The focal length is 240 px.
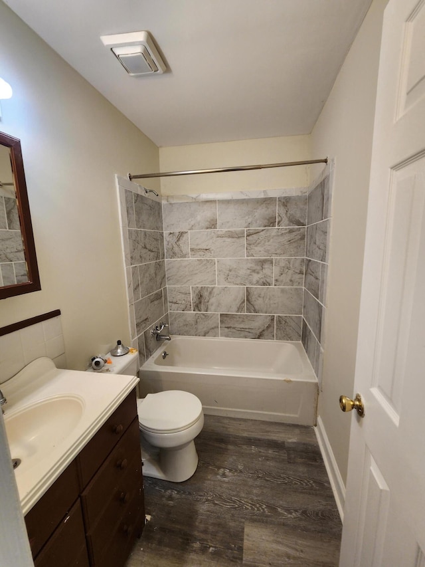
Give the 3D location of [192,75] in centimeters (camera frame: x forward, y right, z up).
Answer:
(145, -12, 126)

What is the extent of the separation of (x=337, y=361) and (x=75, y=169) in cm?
196

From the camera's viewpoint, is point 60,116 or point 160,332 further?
point 160,332

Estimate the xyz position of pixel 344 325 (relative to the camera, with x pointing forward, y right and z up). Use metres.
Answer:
(1.38, 0.76, -0.24)

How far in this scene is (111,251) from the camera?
5.65 feet

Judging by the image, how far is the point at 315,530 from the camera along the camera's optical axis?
125 cm

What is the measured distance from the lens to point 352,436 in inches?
32.1

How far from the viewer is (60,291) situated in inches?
51.0

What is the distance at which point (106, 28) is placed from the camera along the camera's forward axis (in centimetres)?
112

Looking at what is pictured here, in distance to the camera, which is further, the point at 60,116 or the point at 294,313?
the point at 294,313

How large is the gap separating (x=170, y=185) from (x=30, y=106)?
155 centimetres

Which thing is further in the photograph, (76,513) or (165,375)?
(165,375)

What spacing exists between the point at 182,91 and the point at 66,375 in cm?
187

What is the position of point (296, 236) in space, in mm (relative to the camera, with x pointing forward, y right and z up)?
(2434, 855, 480)

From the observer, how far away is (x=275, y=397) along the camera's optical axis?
1.99m

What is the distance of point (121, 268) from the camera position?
6.08 ft

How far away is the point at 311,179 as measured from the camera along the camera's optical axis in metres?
2.26

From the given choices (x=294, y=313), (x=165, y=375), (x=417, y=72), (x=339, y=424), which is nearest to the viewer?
(x=417, y=72)

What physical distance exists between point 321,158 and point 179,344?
2278 millimetres

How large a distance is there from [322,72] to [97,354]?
7.45 feet

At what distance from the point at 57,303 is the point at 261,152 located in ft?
7.33

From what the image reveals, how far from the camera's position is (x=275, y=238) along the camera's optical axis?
247 centimetres

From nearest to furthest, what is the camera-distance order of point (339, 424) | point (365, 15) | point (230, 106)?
point (365, 15) < point (339, 424) < point (230, 106)
